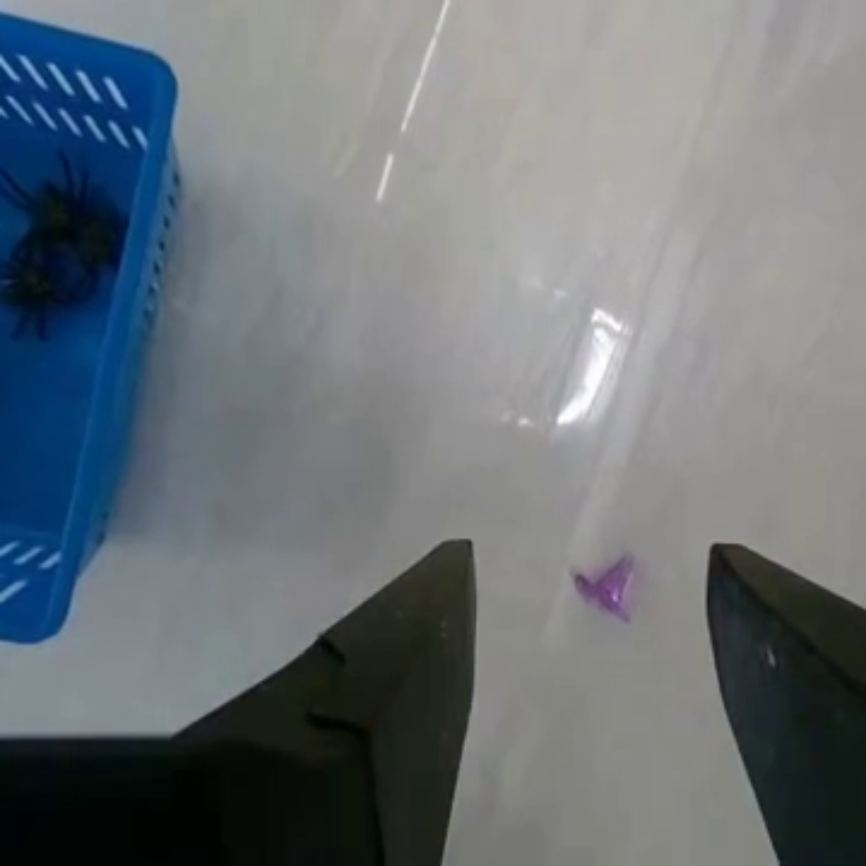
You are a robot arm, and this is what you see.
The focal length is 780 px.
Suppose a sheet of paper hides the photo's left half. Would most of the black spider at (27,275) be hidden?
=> yes
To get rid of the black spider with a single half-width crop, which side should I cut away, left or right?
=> left
